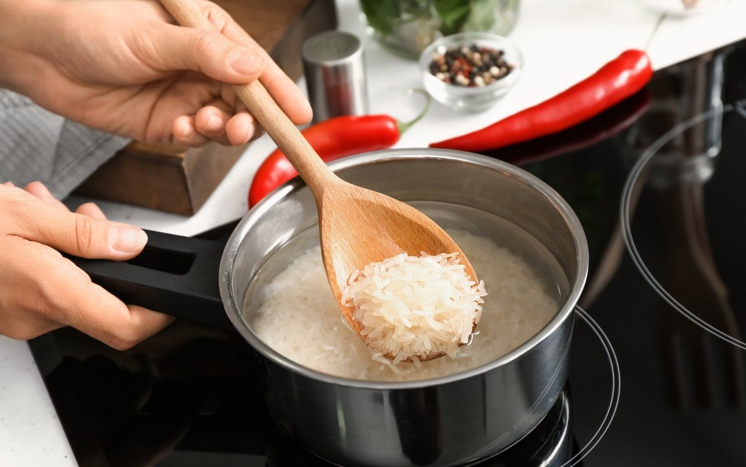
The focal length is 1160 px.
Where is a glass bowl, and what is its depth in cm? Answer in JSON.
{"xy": [471, 92], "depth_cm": 68.2}
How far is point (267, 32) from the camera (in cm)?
71.8
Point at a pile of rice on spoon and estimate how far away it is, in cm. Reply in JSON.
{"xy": [414, 306], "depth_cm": 49.6}
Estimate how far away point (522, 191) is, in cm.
52.5
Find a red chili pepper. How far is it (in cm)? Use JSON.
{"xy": [562, 105], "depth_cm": 65.8}
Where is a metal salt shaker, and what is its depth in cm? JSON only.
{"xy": [335, 75], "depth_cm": 67.2}
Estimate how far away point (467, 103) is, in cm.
69.3
